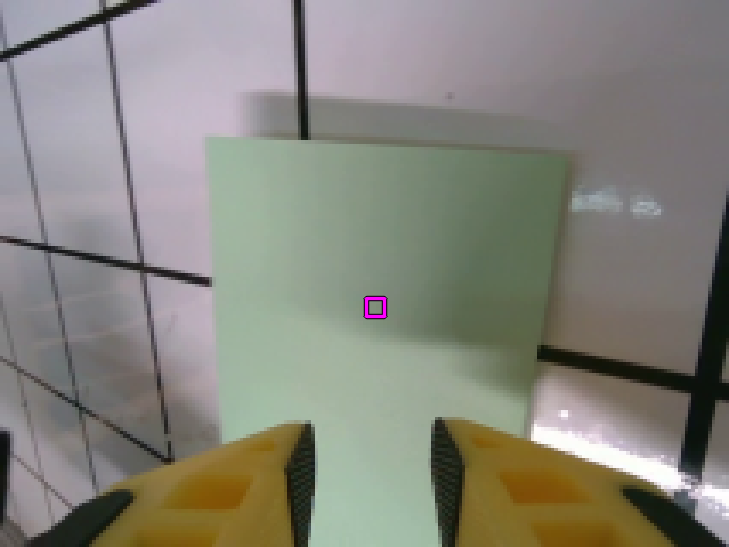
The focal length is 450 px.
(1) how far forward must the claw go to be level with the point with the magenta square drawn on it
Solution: 0.043 meters
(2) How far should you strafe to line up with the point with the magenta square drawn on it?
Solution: 0.001 meters to the right
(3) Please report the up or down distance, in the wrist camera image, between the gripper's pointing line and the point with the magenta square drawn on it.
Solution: 0.008 meters up
